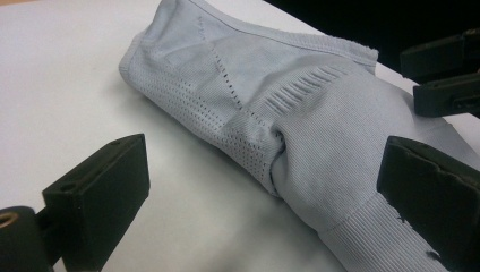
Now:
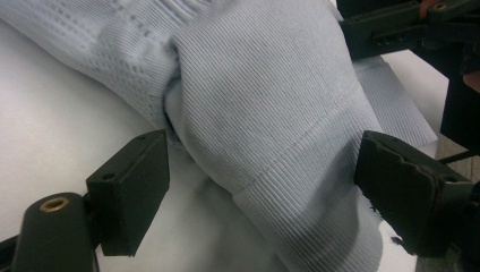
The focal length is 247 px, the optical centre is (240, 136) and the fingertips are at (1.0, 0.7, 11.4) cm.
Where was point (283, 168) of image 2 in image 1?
[360, 218]
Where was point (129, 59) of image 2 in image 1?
[250, 140]
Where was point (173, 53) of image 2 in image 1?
[278, 135]
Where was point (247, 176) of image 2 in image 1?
[333, 221]
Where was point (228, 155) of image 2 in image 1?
[319, 207]
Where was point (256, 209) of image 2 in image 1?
[339, 244]
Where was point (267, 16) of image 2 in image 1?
[343, 112]
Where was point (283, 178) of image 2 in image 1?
[360, 225]
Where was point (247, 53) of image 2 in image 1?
[331, 139]
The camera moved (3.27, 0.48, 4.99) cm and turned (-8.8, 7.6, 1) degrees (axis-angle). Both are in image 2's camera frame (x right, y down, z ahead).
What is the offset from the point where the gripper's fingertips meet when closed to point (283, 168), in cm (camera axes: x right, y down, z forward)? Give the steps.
In image 1: (360, 218)
Lens distortion: small
Corrected for the turn = (360, 218) rotated by (8.8, -7.6, -1) degrees = (319, 173)
Parallax in x = 319 - 283 = 36 px
Pixels from centre = 319 - 240 = 79 px
Depth = (focal length * move right - pixels from centre * move ahead) / parallax = (247 * 3.27 - 79 * 4.99) / 36 = (807.69 - 394.21) / 36 = 413.48 / 36 = 11.5 cm
Right of the camera = (x - centre x) * depth / focal length = (283 - 240) * 11.5 / 247 = 2.0 cm
Down from the camera = (y - centre y) * depth / focal length = (168 - 136) * 11.5 / 247 = 1.5 cm
Offset = (right, down, depth) - fingertips = (2.0, 1.5, 11.5) - (1.0, 0.7, 11.4) = (1.0, 0.8, 0.1) cm
Between the fingers? yes
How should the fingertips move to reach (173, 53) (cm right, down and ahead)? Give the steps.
In image 1: (278, 135)
Lens distortion: small
Corrected for the turn = (278, 135) rotated by (8.8, -7.6, -1) degrees = (245, 97)
Parallax in x = 245 - 173 = 72 px
Pixels from centre = 245 - 240 = 5 px
Depth = (focal length * move right - pixels from centre * move ahead) / parallax = (247 * 3.27 - 5 * 4.99) / 72 = (807.69 - 24.95) / 72 = 782.74 / 72 = 10.9 cm
Right of the camera = (x - centre x) * depth / focal length = (173 - 240) * 10.9 / 247 = -3.0 cm
Down from the camera = (y - centre y) * depth / focal length = (53 - 136) * 10.9 / 247 = -3.7 cm
Offset = (right, down, depth) - fingertips = (-3.0, -3.7, 10.9) - (1.0, 0.7, 11.4) = (-4.0, -4.4, -0.5) cm
Between the fingers? no
